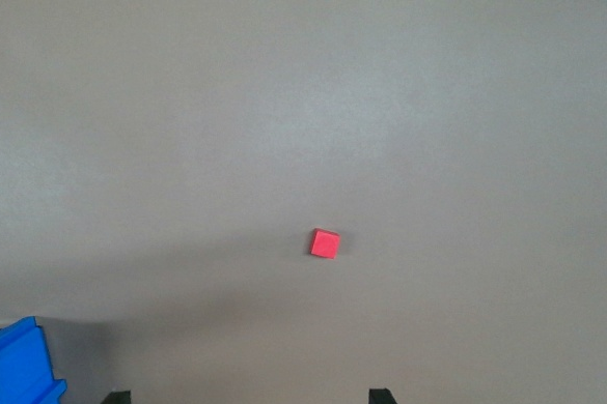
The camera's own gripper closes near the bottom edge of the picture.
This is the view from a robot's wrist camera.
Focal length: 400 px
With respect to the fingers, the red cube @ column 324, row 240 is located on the right.
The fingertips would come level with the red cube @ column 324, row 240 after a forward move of 43.8 centimetres.
